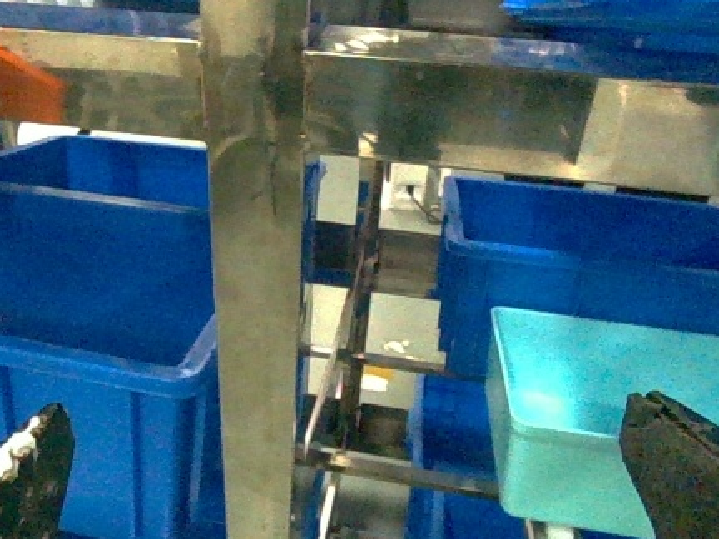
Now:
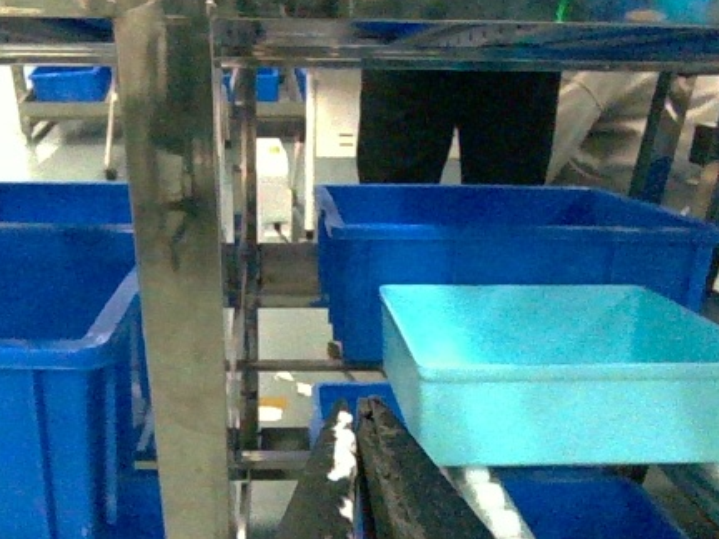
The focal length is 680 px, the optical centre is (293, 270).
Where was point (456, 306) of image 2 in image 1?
[576, 343]
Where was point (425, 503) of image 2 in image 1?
on the gripper
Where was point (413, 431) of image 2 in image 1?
[499, 477]
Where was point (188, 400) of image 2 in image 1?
[257, 471]
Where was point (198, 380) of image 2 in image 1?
[267, 457]
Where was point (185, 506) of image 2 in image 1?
out of view
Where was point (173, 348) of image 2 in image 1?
[246, 427]
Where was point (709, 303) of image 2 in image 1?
out of view
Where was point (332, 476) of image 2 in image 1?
on the gripper
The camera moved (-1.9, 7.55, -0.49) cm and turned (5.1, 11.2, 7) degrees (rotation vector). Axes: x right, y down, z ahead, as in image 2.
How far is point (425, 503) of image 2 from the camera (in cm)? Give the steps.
Same point in image 1: it moves with the camera, so can't triangulate
Depth by eye ~ 7.6 cm
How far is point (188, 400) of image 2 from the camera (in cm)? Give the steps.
Same point in image 1: (257, 471)
Lens distortion: small
With the camera's turn undone = (257, 471) rotated by (-5.1, -11.2, -7) degrees = (148, 557)
Disparity in y = 557 - 400 = 157 px
Pixels from centre = 557 - 270 = 287 px
Depth = (focal length * move down - pixels from centre * move ahead) / disparity = (680 * 7.55 - 287 * (-0.49)) / 157 = (5134 - (-140.63)) / 157 = 5274.63 / 157 = 33.6 cm
